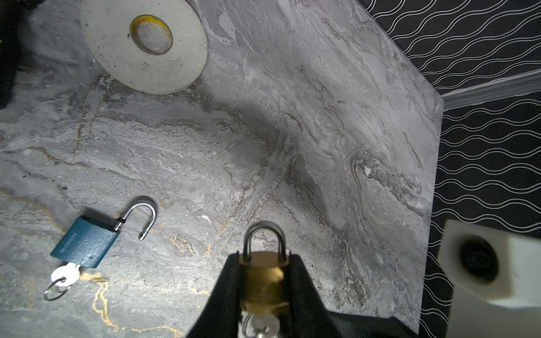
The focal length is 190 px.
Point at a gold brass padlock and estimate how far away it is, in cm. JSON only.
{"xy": [265, 296], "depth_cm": 6.6}
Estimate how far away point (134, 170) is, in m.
0.208
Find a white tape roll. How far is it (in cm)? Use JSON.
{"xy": [155, 74], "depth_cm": 21.2}
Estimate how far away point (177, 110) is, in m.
0.230
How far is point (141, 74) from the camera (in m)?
0.205
